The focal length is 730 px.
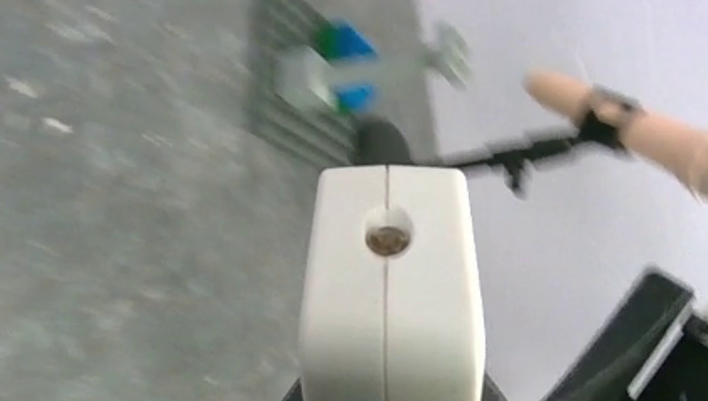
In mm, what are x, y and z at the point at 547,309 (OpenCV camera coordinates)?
(223, 126, 815)

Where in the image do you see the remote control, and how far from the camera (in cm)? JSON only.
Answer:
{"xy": [388, 312], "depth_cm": 7.9}

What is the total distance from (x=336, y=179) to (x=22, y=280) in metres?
0.317

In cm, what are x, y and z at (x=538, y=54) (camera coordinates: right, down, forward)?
(20.4, -15.8, 80.3)

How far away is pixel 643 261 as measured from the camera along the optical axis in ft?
2.495

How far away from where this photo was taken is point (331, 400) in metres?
0.081

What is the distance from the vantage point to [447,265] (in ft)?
0.276

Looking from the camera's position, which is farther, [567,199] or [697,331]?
[567,199]

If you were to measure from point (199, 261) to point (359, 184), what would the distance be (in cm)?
39.4

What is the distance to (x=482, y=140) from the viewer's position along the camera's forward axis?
83.8 centimetres

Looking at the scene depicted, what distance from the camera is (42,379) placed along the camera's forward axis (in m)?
0.364

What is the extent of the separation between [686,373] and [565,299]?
527mm

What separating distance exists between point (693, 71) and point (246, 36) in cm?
46.0

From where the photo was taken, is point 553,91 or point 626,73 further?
point 626,73

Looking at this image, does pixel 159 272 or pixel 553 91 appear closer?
pixel 159 272

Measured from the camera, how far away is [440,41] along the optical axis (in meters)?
0.500

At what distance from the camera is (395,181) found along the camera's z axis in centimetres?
9.4

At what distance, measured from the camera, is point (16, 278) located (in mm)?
362
